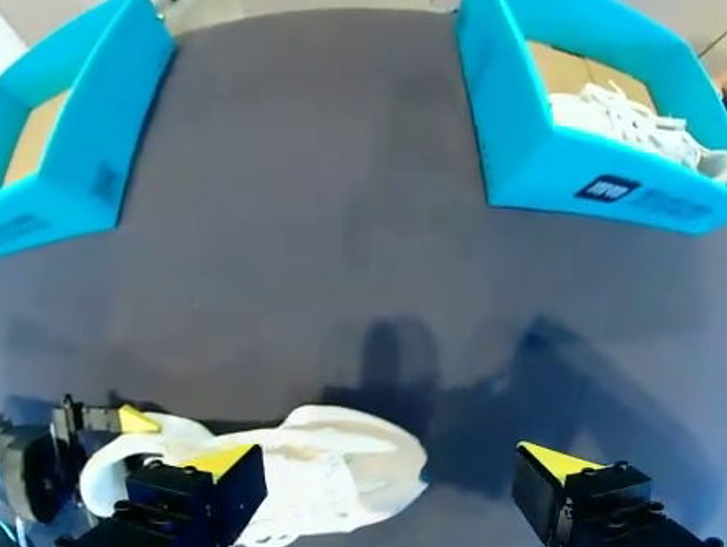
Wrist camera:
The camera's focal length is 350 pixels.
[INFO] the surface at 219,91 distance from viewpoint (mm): 366
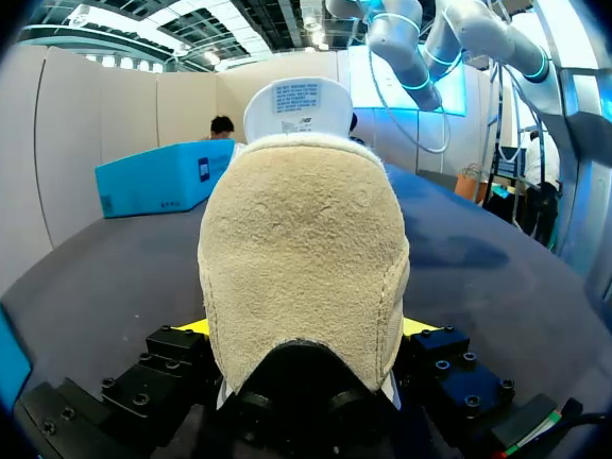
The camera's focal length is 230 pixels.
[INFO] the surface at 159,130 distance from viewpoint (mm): 1904
